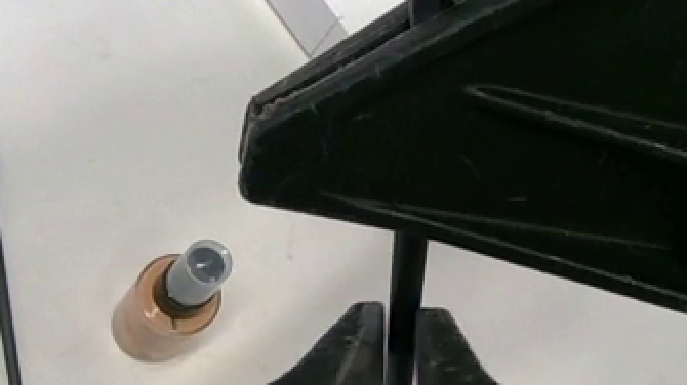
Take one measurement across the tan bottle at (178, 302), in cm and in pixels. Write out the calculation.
Real span ≈ 3.4 cm
Endpoints: (142, 275), (207, 324)
Apparent span = √((207 − 142)² + (324 − 275)²) = 81 px
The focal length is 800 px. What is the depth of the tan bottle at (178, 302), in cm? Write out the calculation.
Depth = focal length × real span / apparent span = 800 × 3.4 / 81 = 33.6 cm
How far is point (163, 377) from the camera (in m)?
0.373
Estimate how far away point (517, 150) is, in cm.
12.0
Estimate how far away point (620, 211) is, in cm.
12.7
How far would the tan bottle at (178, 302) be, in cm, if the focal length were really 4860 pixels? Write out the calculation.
Depth = focal length × real span / apparent span = 4860 × 3.4 / 81 = 204.0 cm
